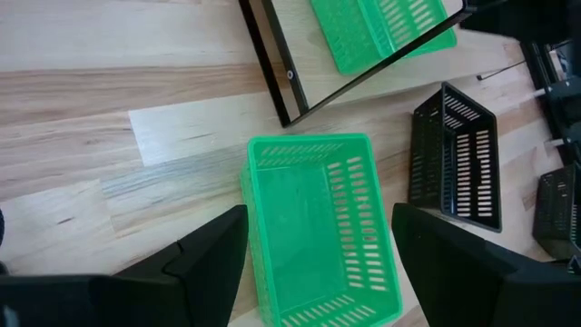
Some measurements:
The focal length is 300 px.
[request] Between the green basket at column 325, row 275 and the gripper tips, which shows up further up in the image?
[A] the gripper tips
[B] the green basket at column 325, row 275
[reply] A
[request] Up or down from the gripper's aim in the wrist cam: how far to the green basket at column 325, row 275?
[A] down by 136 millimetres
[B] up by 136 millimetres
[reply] A
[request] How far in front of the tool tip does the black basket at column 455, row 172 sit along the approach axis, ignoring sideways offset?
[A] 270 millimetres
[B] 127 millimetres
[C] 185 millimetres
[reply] A
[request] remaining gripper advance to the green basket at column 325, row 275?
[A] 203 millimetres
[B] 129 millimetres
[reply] B
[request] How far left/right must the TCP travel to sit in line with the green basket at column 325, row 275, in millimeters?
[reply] Right by 20 millimetres
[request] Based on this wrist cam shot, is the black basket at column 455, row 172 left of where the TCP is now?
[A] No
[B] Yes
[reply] A
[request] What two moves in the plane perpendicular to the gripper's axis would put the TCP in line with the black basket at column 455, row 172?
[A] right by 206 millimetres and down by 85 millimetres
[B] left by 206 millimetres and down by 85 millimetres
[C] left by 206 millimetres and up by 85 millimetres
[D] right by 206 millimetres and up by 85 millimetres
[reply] A
